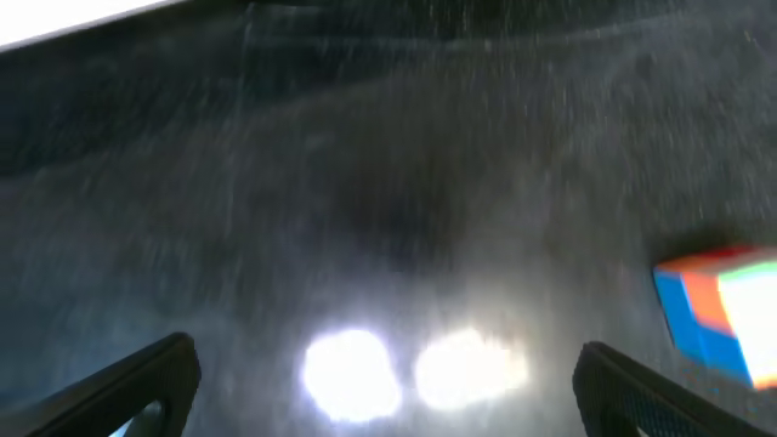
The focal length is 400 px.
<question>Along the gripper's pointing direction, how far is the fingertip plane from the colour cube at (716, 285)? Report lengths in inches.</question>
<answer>The colour cube at (716, 285): 3.4 inches.</answer>
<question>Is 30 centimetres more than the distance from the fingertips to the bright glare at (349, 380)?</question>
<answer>yes</answer>
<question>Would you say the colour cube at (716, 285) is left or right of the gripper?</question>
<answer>Easy: right.</answer>
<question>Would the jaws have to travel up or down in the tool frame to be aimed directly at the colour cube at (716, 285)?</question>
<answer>It's down in the gripper's frame.</answer>
